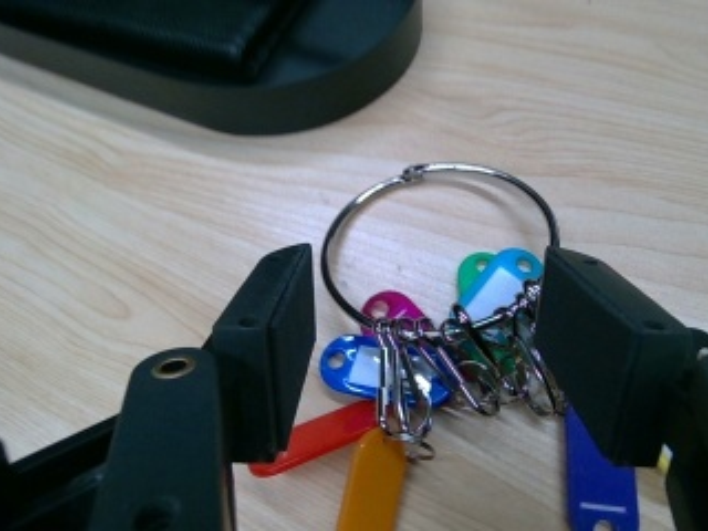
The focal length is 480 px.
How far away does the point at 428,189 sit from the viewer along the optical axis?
0.684 ft

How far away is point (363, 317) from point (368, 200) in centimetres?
6.4

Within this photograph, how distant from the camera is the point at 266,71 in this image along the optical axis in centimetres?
25.1

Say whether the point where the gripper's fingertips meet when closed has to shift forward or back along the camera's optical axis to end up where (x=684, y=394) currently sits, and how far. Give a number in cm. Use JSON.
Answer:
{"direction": "back", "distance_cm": 4.5}

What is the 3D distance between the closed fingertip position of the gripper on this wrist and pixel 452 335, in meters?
0.047

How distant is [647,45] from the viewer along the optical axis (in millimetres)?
233

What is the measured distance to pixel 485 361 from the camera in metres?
0.155

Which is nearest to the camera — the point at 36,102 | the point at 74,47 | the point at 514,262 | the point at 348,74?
the point at 514,262

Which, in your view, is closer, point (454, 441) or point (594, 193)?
point (454, 441)

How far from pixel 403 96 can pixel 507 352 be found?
0.140 metres

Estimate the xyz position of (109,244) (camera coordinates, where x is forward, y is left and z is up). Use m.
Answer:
(0.215, 0.105, 0.009)

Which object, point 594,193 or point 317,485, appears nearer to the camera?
point 317,485

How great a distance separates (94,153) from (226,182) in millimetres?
72

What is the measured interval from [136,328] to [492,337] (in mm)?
136

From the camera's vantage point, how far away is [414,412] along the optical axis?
15.6cm

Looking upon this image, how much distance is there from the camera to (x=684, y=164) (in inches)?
7.81

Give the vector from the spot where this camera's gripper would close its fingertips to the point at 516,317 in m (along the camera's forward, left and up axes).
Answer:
(0.040, -0.036, -0.010)

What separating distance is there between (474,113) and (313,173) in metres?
0.082

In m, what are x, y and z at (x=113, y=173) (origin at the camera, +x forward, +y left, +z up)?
(0.234, 0.112, 0.043)

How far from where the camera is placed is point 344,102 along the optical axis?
0.224 m

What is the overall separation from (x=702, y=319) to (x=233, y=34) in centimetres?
23.8

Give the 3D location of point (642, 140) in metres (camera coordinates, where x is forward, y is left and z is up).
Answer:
(0.207, -0.130, 0.056)

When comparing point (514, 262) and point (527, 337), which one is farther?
point (514, 262)

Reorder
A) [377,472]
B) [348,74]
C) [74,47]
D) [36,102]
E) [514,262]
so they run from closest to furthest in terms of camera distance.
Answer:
[377,472], [514,262], [348,74], [74,47], [36,102]

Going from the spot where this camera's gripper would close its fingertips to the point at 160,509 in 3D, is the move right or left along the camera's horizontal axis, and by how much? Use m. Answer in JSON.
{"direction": "left", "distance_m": 0.036}

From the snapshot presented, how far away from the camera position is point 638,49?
0.762ft

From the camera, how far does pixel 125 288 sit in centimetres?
20.3
